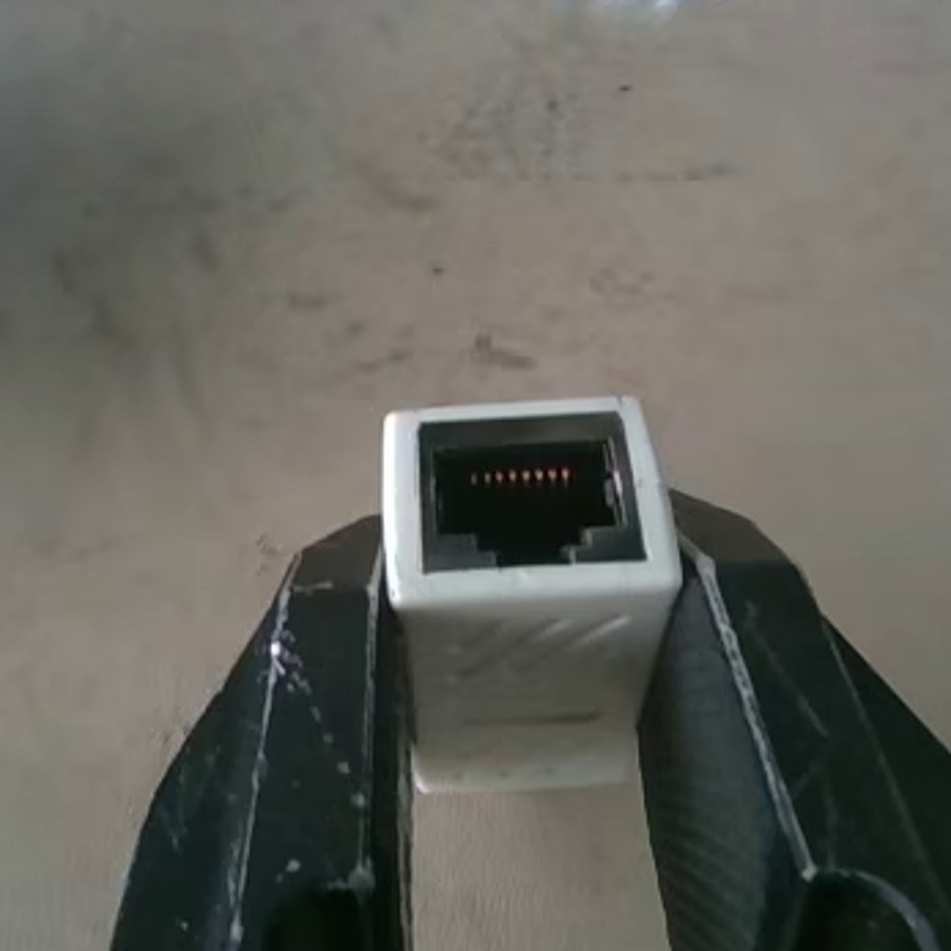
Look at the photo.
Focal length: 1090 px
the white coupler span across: 0.021 metres
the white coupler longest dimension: 0.032 metres
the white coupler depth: 0.081 metres
